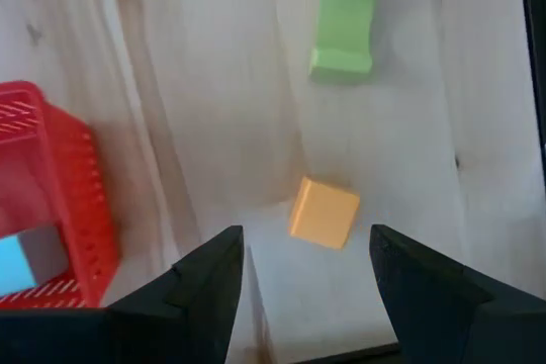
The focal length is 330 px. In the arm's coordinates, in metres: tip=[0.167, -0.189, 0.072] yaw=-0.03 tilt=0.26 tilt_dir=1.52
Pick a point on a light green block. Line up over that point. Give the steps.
Light green block: pixel (341, 56)
Spot straight below the gripper: (299, 208)
Gap right in the image ≈ 0.021 m
Gap up in the image ≈ 0.081 m
Image right, in the arm's axes = (cos(yaw), sin(yaw)) = (cos(-0.03), sin(-0.03)) = (1.000, -0.030)
Image up, in the arm's axes = (-sin(yaw), cos(yaw)) = (0.030, 1.000)
Move = gap right · image right + gap up · image up = 0.021 · (1.000, -0.030) + 0.081 · (0.030, 1.000) = (0.023, 0.080) m
New position = tip + move = (0.167, -0.189) + (0.023, 0.080) = (0.190, -0.109) m
Distance to move = √(0.023² + 0.080²) = 0.083 m
Lined up before moving (within 0.02 m)? 0.083 ≥ 0.02, so no
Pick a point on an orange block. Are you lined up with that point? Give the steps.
Orange block: pixel (325, 208)
Spot straight below the gripper: (299, 208)
Gap right in the image ≈ 0.013 m
Gap up in the image ≈ 0.000 m
Image right, in the arm's axes = (cos(yaw), sin(yaw)) = (cos(-0.03), sin(-0.03)) = (1.000, -0.030)
Image up, in the arm's axes = (-sin(yaw), cos(yaw)) = (0.030, 1.000)
Move = gap right · image right + gap up · image up = 0.013 · (1.000, -0.030) + 0.000 · (0.030, 1.000) = (0.013, 0.000) m
New position = tip + move = (0.167, -0.189) + (0.013, 0.000) = (0.180, -0.189) m
Distance to move = √(0.013² + 0.000²) = 0.013 m
Lined up (within 0.02 m)? 0.013 < 0.02, so yes
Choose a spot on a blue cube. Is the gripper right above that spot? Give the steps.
Blue cube: pixel (12, 263)
Spot straight below the gripper: (299, 208)
Gap right in the image ≈ -0.152 m
Gap up in the image ≈ -0.028 m
Image right, in the arm's axes = (cos(yaw), sin(yaw)) = (cos(-0.03), sin(-0.03)) = (1.000, -0.030)
Image up, in the arm's axes = (-sin(yaw), cos(yaw)) = (0.030, 1.000)
Move = gap right · image right + gap up · image up = -0.152 · (1.000, -0.030) + (-0.028) · (0.030, 1.000) = (-0.153, -0.023) m
New position = tip + move = (0.167, -0.189) + (-0.153, -0.023) = (0.014, -0.212) m
Distance to move = √((-0.153)² + (-0.023)²) = 0.155 m
Lined up (within 0.02 m)? 0.155 ≥ 0.02, so no
